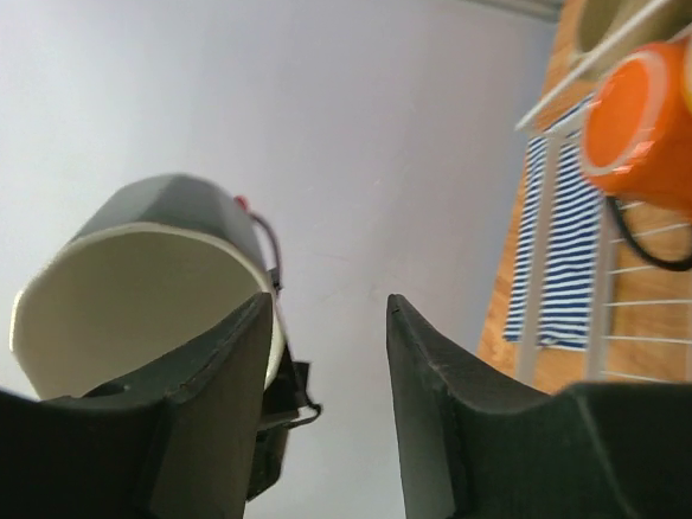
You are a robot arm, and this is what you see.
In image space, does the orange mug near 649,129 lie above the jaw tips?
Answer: yes
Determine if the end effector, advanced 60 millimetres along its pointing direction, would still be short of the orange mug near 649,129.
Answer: yes
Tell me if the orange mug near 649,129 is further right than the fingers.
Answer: yes
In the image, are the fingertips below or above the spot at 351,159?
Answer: below
